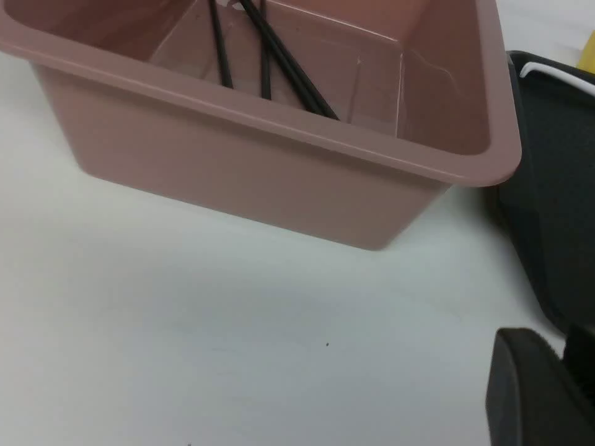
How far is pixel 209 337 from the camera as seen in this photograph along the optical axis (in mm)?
239

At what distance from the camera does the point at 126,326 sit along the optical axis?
23.5 centimetres

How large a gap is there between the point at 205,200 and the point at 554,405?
218mm

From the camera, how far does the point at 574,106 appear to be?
1.491 ft

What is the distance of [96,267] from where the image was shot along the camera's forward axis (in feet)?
0.826

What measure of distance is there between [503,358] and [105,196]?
0.735ft

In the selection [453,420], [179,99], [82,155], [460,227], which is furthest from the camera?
[460,227]

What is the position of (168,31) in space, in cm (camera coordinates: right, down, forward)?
(-8.7, -13.1, 39.1)

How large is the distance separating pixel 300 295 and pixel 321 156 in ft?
0.236

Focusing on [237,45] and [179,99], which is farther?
[237,45]

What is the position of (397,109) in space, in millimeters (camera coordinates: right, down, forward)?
(70, -80, 391)

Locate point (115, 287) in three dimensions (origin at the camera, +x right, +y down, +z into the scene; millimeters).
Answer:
(-78, 28, 247)

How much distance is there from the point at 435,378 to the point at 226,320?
0.319 feet

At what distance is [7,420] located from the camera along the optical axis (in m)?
0.201

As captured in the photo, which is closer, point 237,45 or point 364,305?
point 364,305

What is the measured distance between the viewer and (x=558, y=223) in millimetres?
342

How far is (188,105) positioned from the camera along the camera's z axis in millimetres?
207

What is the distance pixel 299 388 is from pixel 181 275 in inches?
2.94

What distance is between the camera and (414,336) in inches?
10.34

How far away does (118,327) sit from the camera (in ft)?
0.768

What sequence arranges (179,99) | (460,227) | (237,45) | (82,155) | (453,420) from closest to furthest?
(179,99), (453,420), (82,155), (460,227), (237,45)

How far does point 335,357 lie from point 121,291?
97 millimetres

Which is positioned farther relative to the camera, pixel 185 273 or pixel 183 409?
pixel 185 273
